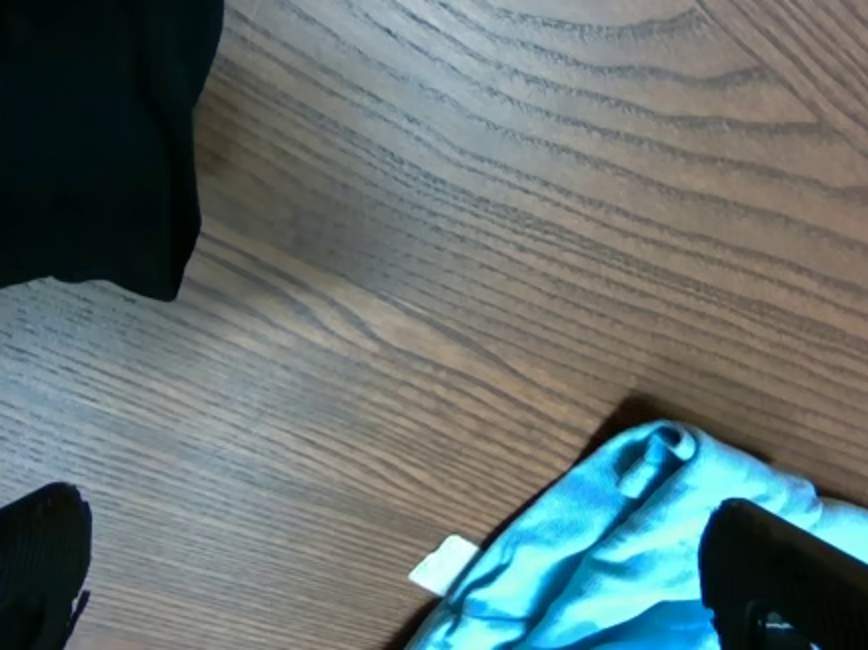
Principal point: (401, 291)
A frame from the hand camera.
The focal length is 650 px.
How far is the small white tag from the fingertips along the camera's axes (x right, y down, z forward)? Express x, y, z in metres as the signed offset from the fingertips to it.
0.015, 0.078, 0.161
